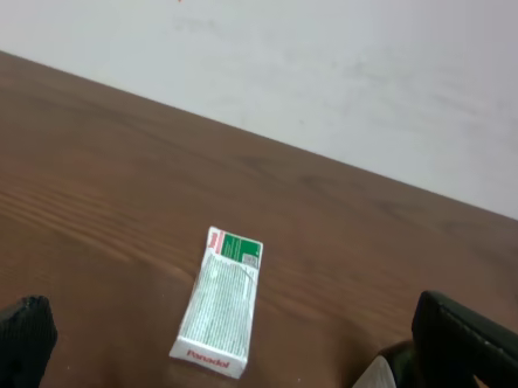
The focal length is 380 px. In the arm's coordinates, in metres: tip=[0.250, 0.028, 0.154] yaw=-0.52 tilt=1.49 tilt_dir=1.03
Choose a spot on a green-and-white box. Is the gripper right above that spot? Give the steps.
Green-and-white box: pixel (213, 341)
Going straight down, the gripper lands: below the image
Gap right in the image ≈ 0.032 m
Gap up in the image ≈ 0.095 m
Image right, in the arm's axes = (cos(yaw), sin(yaw)) = (cos(-0.52), sin(-0.52)) = (0.868, -0.497)
Image up, in the arm's axes = (-sin(yaw), cos(yaw)) = (0.497, 0.868)
Move = gap right * image right + gap up * image up = 0.032 * (0.868, -0.497) + 0.095 * (0.497, 0.868) = (0.075, 0.067) m
Goal = tip + move = (0.250, 0.028) + (0.075, 0.067) = (0.325, 0.095) m
Distance to move = sqrt(0.075^2 + 0.067^2) = 0.101 m
Lined up (within 0.02 m)? 0.101 >= 0.02, so no
